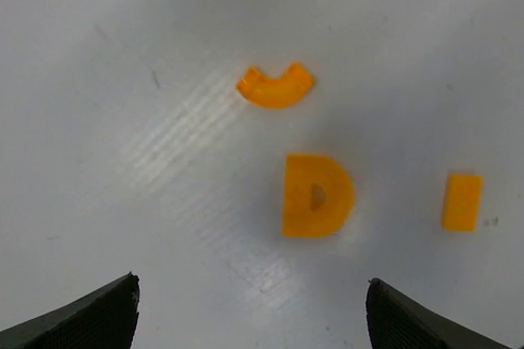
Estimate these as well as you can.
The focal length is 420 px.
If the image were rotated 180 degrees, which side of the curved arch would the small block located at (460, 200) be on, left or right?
left

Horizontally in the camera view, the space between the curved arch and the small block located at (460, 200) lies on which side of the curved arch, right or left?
right

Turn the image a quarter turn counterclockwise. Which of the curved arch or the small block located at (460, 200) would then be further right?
the small block

